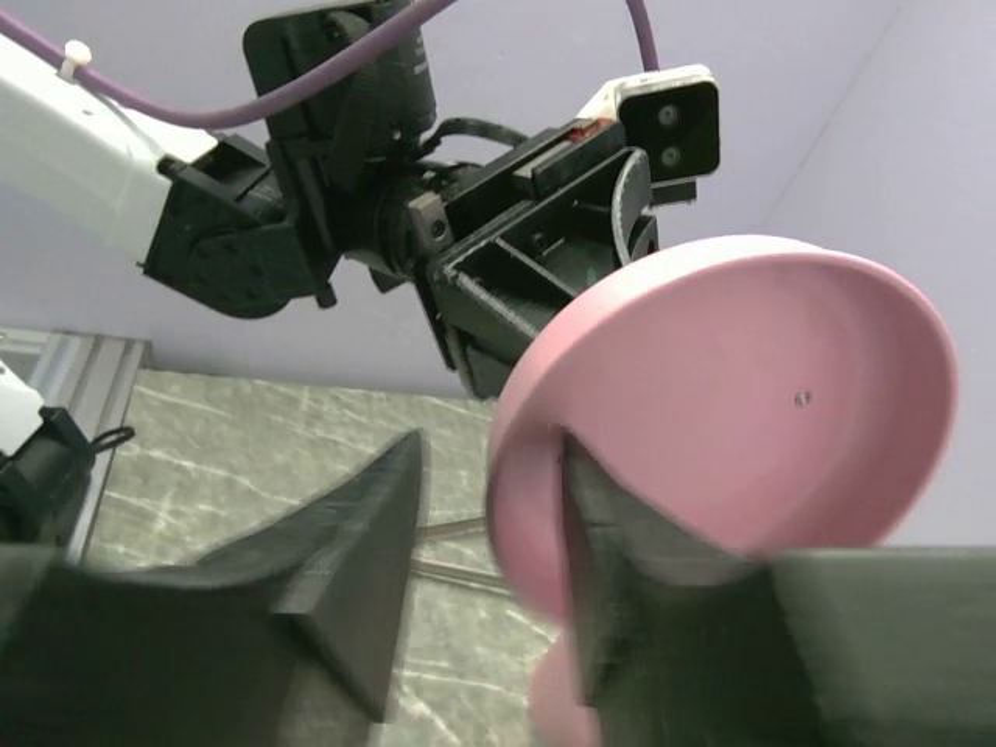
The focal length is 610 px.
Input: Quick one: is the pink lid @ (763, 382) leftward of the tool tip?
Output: no
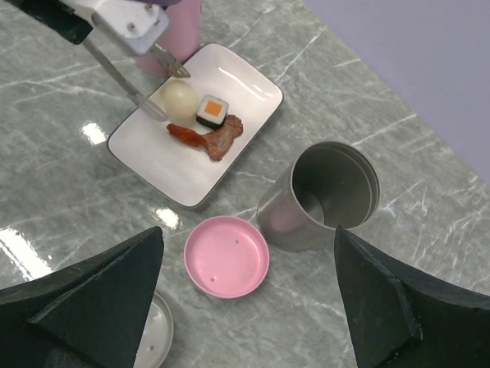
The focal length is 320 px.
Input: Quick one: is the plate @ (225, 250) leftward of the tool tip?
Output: yes
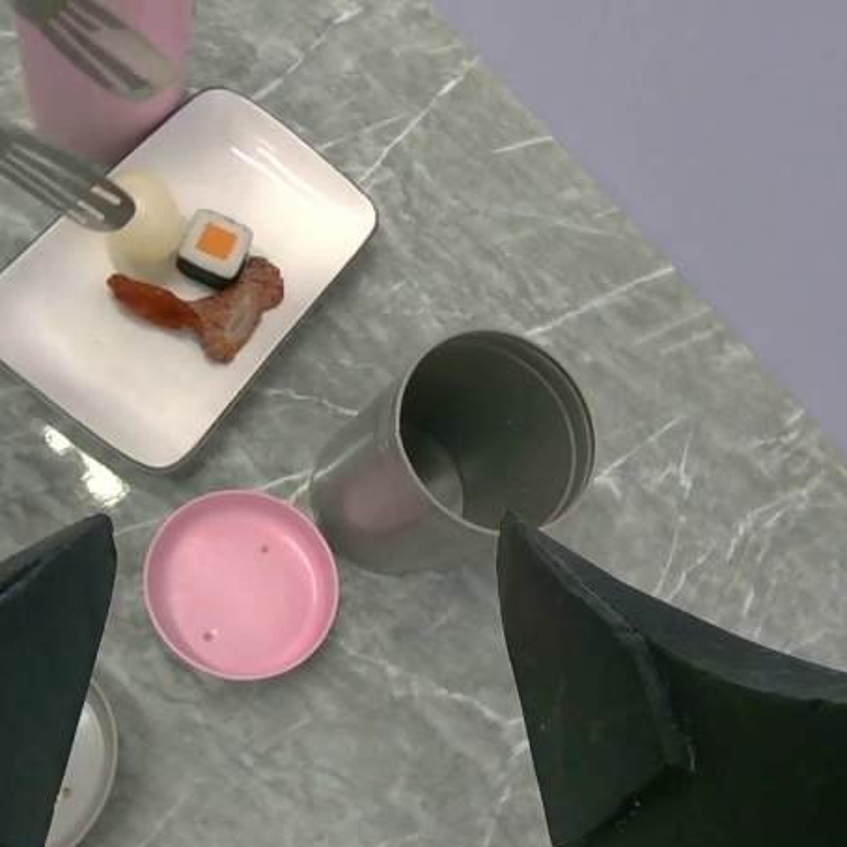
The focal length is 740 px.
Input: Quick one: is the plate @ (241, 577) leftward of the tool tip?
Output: yes
